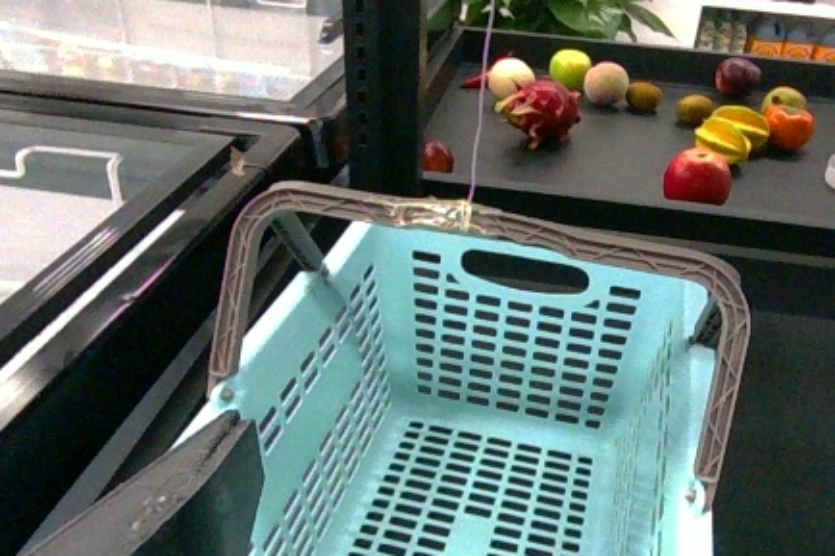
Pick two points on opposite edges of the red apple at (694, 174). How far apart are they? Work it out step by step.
True span ≈ 8.9 cm
Edges: (666, 171), (729, 179)
Apparent span = √((729 − 666)² + (179 − 171)²) = 64 px
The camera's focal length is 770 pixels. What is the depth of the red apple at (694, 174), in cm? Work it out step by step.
Distance = focal length × true span ÷ apparent span = 770 × 8.9 ÷ 64 = 107.1 cm
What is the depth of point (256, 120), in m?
0.907
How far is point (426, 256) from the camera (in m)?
0.648
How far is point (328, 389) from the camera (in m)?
0.565
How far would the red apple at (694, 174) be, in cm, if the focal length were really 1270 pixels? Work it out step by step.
Distance = focal length × true span ÷ apparent span = 1270 × 8.9 ÷ 64 = 176.6 cm
